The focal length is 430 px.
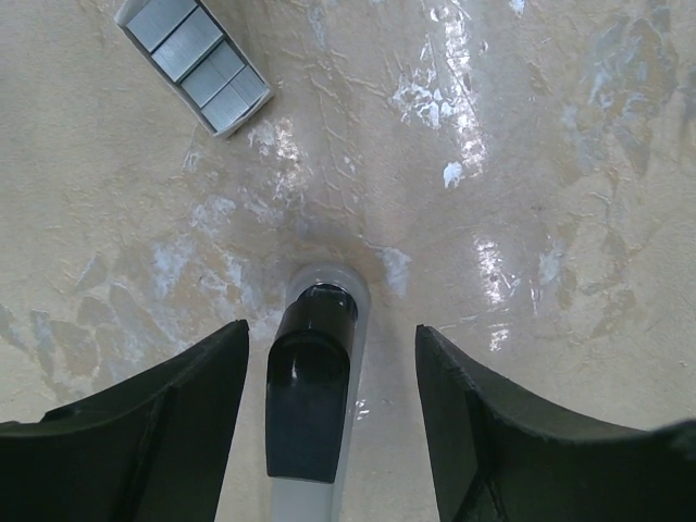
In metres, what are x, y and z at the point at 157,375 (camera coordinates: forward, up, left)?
(0.094, -0.025, 0.044)

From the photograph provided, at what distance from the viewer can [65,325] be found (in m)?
0.20

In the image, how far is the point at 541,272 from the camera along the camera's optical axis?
0.19 metres

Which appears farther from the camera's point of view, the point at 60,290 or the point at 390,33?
the point at 60,290

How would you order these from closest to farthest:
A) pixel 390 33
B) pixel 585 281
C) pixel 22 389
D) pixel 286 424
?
pixel 286 424, pixel 390 33, pixel 585 281, pixel 22 389

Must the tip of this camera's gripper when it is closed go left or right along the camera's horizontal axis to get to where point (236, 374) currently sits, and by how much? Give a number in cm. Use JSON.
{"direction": "left", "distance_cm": 2.8}

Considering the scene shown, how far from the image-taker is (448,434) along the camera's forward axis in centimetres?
10.0

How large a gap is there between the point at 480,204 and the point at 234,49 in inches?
4.61

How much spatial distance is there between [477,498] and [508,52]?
0.526ft

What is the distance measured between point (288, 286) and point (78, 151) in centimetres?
10.7

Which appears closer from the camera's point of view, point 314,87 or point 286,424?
point 286,424

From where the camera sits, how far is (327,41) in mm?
168

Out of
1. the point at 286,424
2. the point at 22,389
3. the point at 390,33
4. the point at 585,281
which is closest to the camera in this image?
the point at 286,424

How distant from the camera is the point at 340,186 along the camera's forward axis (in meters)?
0.18

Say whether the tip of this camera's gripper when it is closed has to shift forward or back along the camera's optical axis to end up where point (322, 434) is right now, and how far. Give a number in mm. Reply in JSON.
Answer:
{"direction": "back", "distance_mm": 20}

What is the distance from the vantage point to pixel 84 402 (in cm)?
7.9

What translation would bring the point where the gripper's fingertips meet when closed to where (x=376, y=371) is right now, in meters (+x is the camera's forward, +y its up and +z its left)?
(0.052, -0.026, -0.018)

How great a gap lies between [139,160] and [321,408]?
0.434 ft

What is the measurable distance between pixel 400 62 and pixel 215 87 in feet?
0.24

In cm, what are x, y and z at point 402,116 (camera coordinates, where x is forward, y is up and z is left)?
(17.4, 6.1, -2.0)

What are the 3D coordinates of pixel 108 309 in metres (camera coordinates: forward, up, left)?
(0.197, -0.021, 0.115)

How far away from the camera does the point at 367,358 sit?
198 mm

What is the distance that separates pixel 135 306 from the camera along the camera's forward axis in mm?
196

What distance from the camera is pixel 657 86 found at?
0.552ft

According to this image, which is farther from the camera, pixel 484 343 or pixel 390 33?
pixel 484 343

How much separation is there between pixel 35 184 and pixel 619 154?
251 mm

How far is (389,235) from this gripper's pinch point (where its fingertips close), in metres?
0.06
